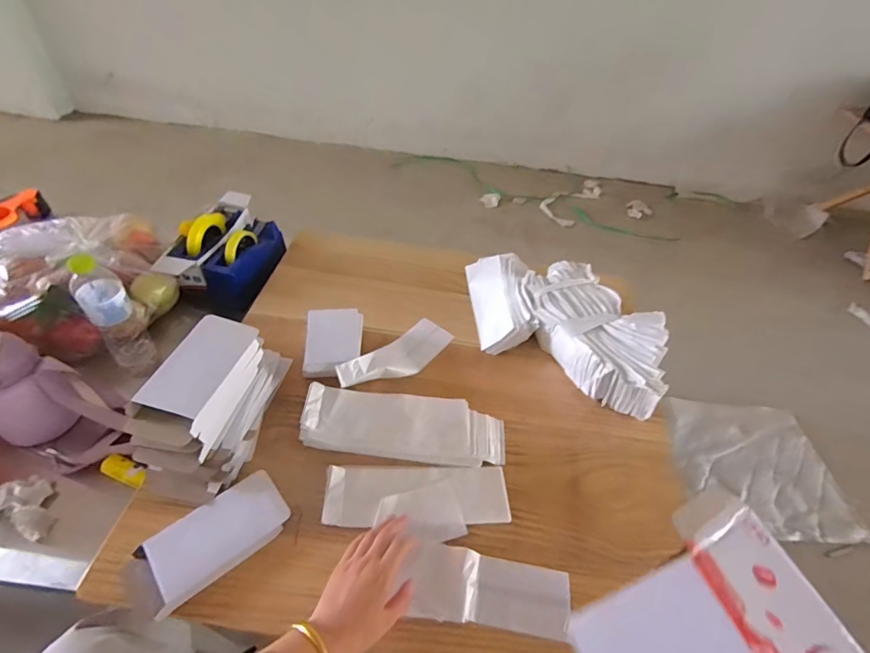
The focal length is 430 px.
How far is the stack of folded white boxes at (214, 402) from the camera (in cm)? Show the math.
Endpoints: (236, 321), (172, 472)
Real size ≈ 23.6 cm
Size in the image = √((236 - 172)² + (472 - 321)²) = 164 px
Depth = focal length · real size / size in the image = 430 · 23.6 / 164 = 61.9 cm
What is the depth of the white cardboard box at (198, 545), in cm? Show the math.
Endpoints: (129, 597), (278, 490)
Real size ≈ 23.1 cm
Size in the image = √((278 - 129)² + (597 - 490)²) = 183 px
Depth = focal length · real size / size in the image = 430 · 23.1 / 183 = 54.3 cm
